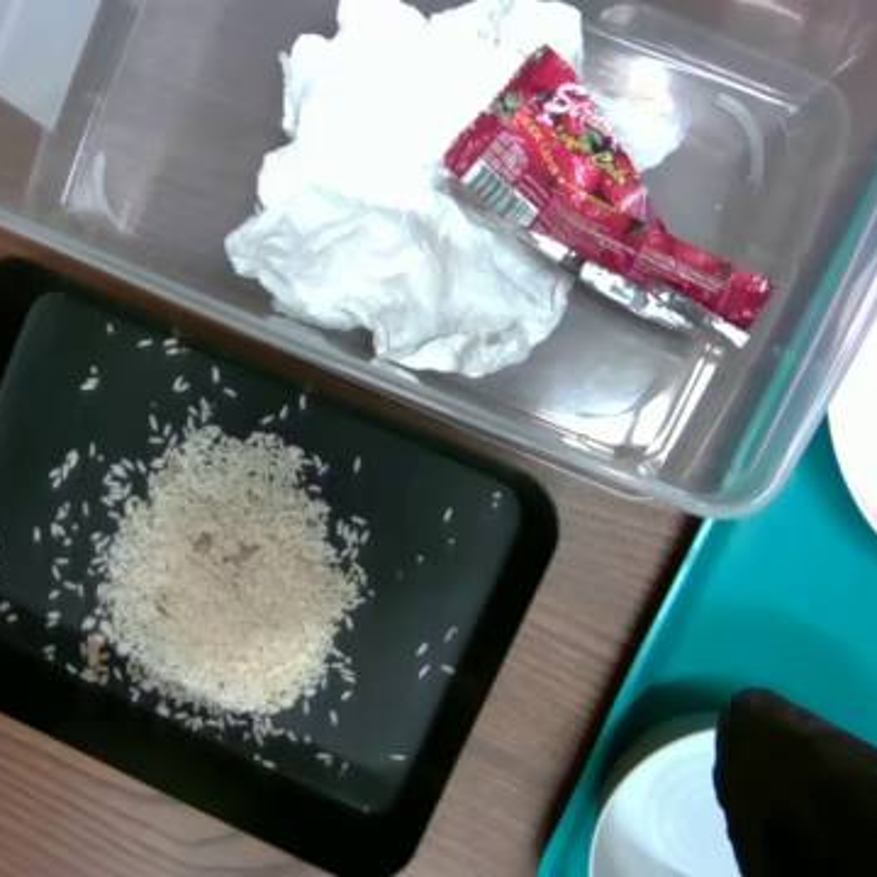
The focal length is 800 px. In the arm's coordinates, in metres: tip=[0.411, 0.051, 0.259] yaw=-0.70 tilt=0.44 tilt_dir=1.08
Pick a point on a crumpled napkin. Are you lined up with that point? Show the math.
Crumpled napkin: pixel (366, 218)
Spot straight below the gripper: (397, 503)
Offset right in the picture ≈ -0.014 m
Offset up in the picture ≈ 0.122 m
Picture right, in the arm's axes = (cos(yaw), sin(yaw)) = (cos(-0.70), sin(-0.70)) = (0.765, -0.644)
Picture up, in the arm's axes = (-sin(yaw), cos(yaw)) = (0.644, 0.765)
Move = offset right · picture right + offset up · picture up = -0.014 · (0.765, -0.644) + 0.122 · (0.644, 0.765) = (0.068, 0.102) m
Goal = tip + move = (0.411, 0.051) + (0.068, 0.102) = (0.479, 0.153) m
Length of the move = √(0.068² + 0.102²) = 0.123 m
Lined up (within 0.02 m)? 0.123 ≥ 0.02, so no
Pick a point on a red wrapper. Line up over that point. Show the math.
Red wrapper: pixel (598, 196)
Spot straight below the gripper: (397, 503)
Offset right in the picture ≈ 0.078 m
Offset up in the picture ≈ 0.127 m
Picture right, in the arm's axes = (cos(yaw), sin(yaw)) = (cos(-0.70), sin(-0.70)) = (0.765, -0.644)
Picture up, in the arm's axes = (-sin(yaw), cos(yaw)) = (0.644, 0.765)
Move = offset right · picture right + offset up · picture up = 0.078 · (0.765, -0.644) + 0.127 · (0.644, 0.765) = (0.141, 0.047) m
Goal = tip + move = (0.411, 0.051) + (0.141, 0.047) = (0.552, 0.098) m
Length of the move = √(0.141² + 0.047²) = 0.149 m
Lined up before moving (within 0.02 m)? 0.149 ≥ 0.02, so no
